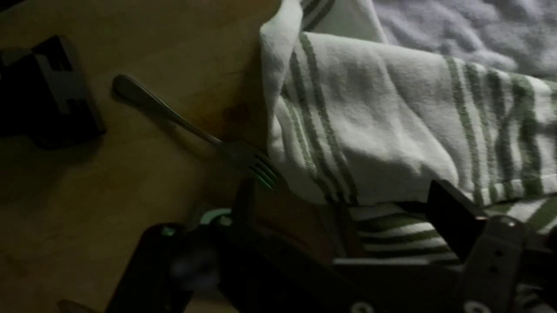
Can you tell how far pixel <355, 142> is from the camera?
A) 406 mm
B) 230 mm
Answer: B
What's the depth of pixel <413, 58> in this frame?
A) 375 mm
B) 213 mm
Answer: B
What's the distance to pixel <11, 184> from the camera position?
A) 367 mm
B) 734 mm
C) 183 mm
D) 1469 mm
Answer: A
How much distance separates the camera from pixel <343, 34>?
A) 243 mm
B) 135 mm
C) 75 mm
D) 438 mm
Answer: A
